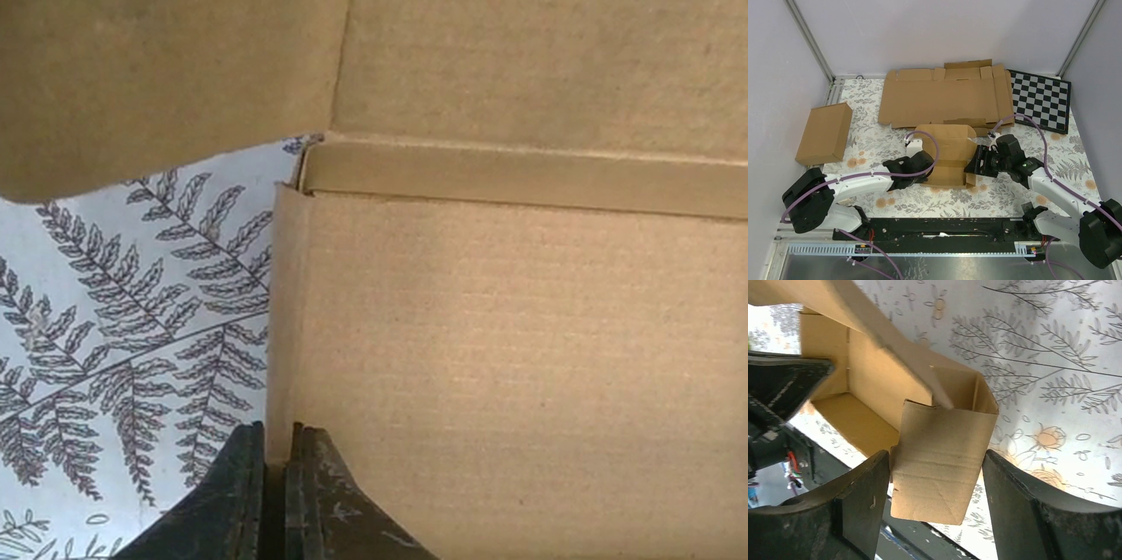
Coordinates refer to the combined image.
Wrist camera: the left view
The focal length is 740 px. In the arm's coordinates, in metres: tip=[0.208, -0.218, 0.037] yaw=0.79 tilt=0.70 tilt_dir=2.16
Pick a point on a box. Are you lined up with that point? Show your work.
Box: at (650, 378)
Spot straight below the gripper: (269, 408)
Offset right in the image ≈ 0.088 m
Offset up in the image ≈ 0.007 m
Image right, in the arm's axes = (cos(yaw), sin(yaw)) = (cos(0.79), sin(0.79)) = (0.704, 0.710)
Image up, in the arm's axes = (-sin(yaw), cos(yaw)) = (-0.710, 0.704)
Move = offset right × image right + offset up × image up = 0.088 × (0.704, 0.710) + 0.007 × (-0.710, 0.704) = (0.057, 0.067) m
New position = tip + move = (0.208, -0.218) + (0.057, 0.067) = (0.265, -0.151) m
Distance to move = √(0.057² + 0.067²) = 0.088 m
Lined up (within 0.02 m)? 0.088 ≥ 0.02, so no
